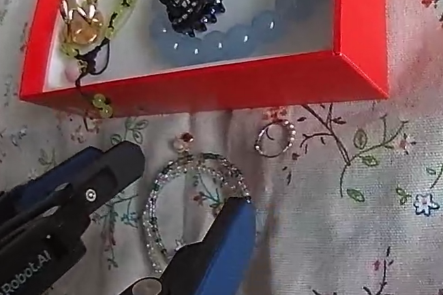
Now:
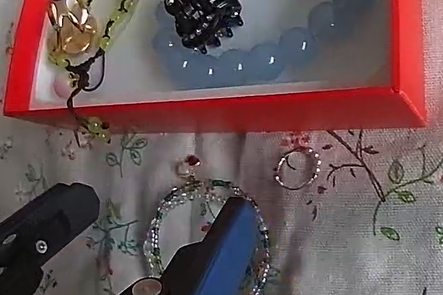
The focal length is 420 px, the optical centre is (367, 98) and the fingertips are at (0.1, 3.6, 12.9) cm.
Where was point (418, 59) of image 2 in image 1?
[375, 35]
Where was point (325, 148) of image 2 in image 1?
[299, 121]
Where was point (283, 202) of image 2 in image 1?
[263, 169]
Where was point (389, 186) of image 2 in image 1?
[354, 151]
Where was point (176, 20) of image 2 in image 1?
[168, 8]
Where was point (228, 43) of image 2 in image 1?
[212, 27]
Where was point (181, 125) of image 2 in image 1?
[176, 103]
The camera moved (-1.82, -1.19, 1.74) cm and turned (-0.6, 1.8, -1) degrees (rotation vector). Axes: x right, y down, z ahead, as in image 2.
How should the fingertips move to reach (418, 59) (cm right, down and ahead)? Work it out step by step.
In image 1: (375, 35)
Lens distortion: small
Corrected for the turn = (375, 35) rotated by (0.6, -1.8, 1) degrees = (363, 31)
Disparity in x = 363 - 418 = -55 px
Pixels from centre = 363 - 367 = -4 px
Depth = (focal length * move right - pixels from centre * move ahead) / disparity = (420 * (-1.82) - (-4) * 1.74) / (-55) = (-764.4 - (-6.96)) / (-55) = -757.44 / (-55) = 13.8 cm
Right of the camera = (x - centre x) * depth / focal length = (418 - 367) * 13.8 / 420 = 1.7 cm
Down from the camera = (y - centre y) * depth / focal length = (59 - 98) * 13.8 / 420 = -1.3 cm
Offset = (right, down, depth) - fingertips = (1.7, -1.3, 13.8) - (0.1, 3.6, 12.9) = (1.6, -4.9, 0.9) cm
Is that point where the fingertips would close? no
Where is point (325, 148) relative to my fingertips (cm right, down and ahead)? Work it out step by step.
In image 1: (299, 121)
Lens distortion: small
Corrected for the turn = (299, 121) rotated by (0.6, -1.8, 1) degrees = (285, 115)
Disparity in x = 285 - 325 = -40 px
Pixels from centre = 285 - 367 = -82 px
Depth = (focal length * move right - pixels from centre * move ahead) / disparity = (420 * (-1.82) - (-82) * 1.74) / (-40) = (-764.4 - (-142.68)) / (-40) = -621.72 / (-40) = 15.5 cm
Right of the camera = (x - centre x) * depth / focal length = (325 - 367) * 15.5 / 420 = -1.6 cm
Down from the camera = (y - centre y) * depth / focal length = (148 - 98) * 15.5 / 420 = 1.8 cm
Offset = (right, down, depth) - fingertips = (-1.6, 1.8, 15.5) - (0.1, 3.6, 12.9) = (-1.7, -1.8, 2.6) cm
Is that point where the fingertips would close? no
